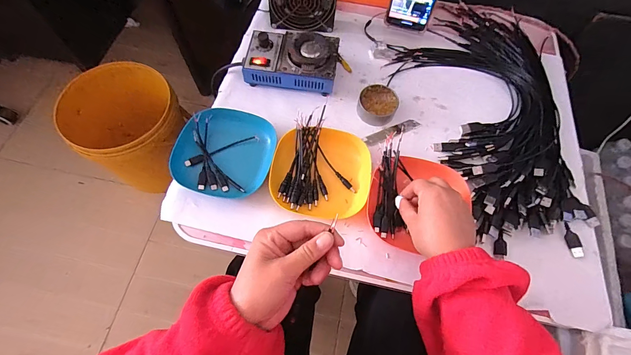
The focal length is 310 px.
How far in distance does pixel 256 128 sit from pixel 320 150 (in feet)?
0.354

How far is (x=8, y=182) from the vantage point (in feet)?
3.293

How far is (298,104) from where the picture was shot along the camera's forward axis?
0.534 m

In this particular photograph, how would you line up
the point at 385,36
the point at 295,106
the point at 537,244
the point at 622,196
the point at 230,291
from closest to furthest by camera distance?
the point at 230,291 < the point at 537,244 < the point at 295,106 < the point at 385,36 < the point at 622,196

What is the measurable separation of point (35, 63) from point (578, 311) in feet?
6.098

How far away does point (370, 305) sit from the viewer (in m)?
0.451

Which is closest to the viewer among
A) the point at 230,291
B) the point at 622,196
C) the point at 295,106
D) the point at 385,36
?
the point at 230,291

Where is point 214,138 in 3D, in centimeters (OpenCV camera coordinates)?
(-15.6, -5.9, 48.4)

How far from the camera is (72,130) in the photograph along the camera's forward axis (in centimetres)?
87.3

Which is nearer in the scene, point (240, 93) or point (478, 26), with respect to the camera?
point (240, 93)

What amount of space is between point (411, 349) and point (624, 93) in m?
0.765

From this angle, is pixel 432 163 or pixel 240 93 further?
pixel 240 93

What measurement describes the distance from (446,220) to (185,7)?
858mm

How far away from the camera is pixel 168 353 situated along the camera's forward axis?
0.920 ft

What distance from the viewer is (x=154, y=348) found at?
0.951 ft

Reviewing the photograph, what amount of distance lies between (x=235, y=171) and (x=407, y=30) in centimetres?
41.3

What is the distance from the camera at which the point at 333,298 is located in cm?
86.5

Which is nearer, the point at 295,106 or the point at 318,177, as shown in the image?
the point at 318,177

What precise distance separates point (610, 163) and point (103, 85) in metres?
1.395

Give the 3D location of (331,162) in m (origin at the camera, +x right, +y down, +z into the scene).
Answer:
(0.024, -0.023, 0.472)

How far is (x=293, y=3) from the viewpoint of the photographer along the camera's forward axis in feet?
1.826

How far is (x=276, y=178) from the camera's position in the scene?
0.445 metres

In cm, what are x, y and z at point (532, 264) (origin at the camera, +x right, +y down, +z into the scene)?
(30.1, 12.1, 43.6)
